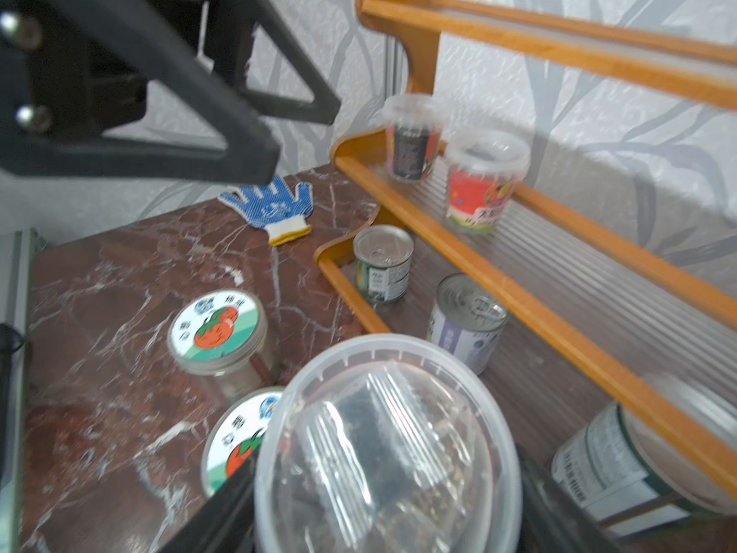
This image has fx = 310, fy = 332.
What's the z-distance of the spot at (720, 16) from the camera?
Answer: I'd say 31.3 centimeters.
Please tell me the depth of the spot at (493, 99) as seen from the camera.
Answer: That's 56.3 centimeters.
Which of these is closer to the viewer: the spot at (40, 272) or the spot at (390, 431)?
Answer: Pretty sure it's the spot at (390, 431).
